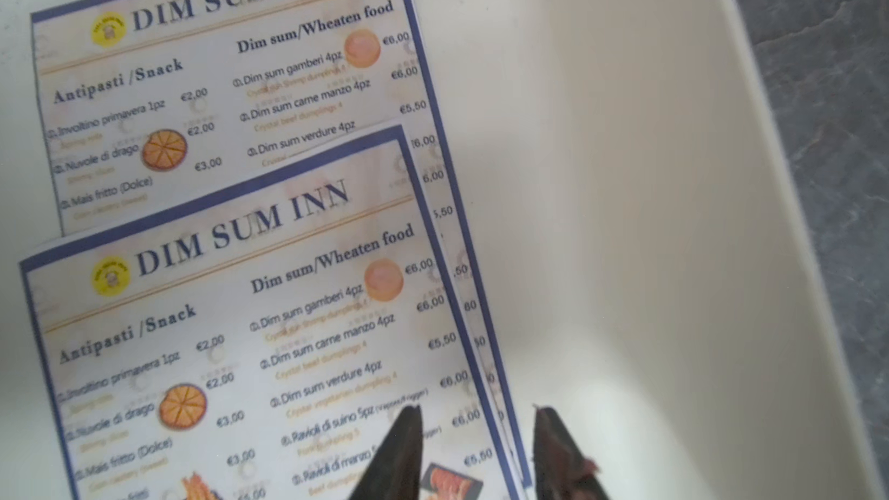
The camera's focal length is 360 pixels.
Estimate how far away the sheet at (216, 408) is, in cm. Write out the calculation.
True size ≈ 13.6 cm
Edge pixels: (64, 457), (465, 328)
Size in the image = √((465 − 64)² + (457 − 328)²) = 421 px
Distance from the camera = focal length × true size / size in the image = 360 × 13.6 / 421 = 11.6 cm
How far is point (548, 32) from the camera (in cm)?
12.9
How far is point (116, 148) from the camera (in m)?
0.13
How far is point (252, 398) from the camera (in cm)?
12.0
